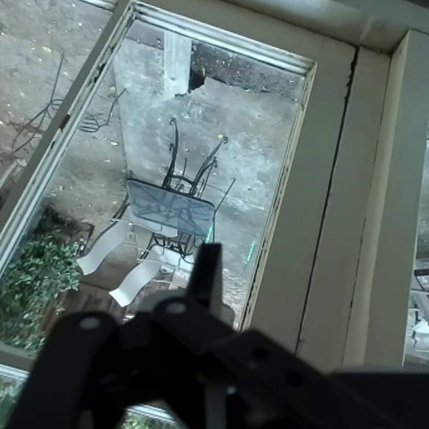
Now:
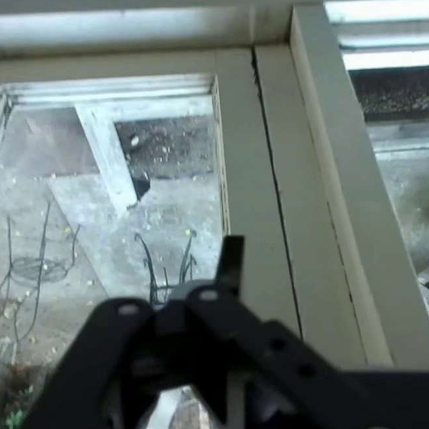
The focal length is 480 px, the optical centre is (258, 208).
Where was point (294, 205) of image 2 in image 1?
[335, 212]
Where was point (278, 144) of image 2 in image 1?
[343, 152]
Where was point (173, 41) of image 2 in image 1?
[292, 15]
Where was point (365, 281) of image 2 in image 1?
[364, 305]
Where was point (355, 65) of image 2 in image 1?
out of view
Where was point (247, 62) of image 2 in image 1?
[348, 61]
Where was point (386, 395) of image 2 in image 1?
on the gripper
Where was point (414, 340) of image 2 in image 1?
[381, 364]
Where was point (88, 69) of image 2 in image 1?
[209, 11]
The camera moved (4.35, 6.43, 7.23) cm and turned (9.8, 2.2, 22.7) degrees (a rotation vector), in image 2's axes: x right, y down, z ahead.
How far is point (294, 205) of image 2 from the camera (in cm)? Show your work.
Same point in image 1: (335, 212)
Lens distortion: small
Corrected for the turn = (335, 212) rotated by (-9.8, -2.2, -22.7) degrees = (329, 266)
Parallax in y = 266 - 205 = 61 px
Pixels from centre = 266 - 208 = 58 px
Depth = (focal length * move down - pixels from centre * move ahead) / parallax = (480 * 6.43 - 58 * 7.23) / 61 = (3086.4 - 419.34) / 61 = 2667.06 / 61 = 43.7 cm
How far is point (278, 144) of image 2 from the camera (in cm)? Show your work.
Same point in image 1: (343, 152)
Lens distortion: small
Corrected for the turn = (343, 152) rotated by (-9.8, -2.2, -22.7) degrees = (312, 208)
Parallax in y = 208 - 144 = 64 px
Pixels from centre = 208 - 208 = 0 px
Depth = (focal length * move down - pixels from centre * move ahead) / parallax = (480 * 6.43 - 0 * 7.23) / 64 = (3086.4 - 0) / 64 = 3086.4 / 64 = 48.2 cm
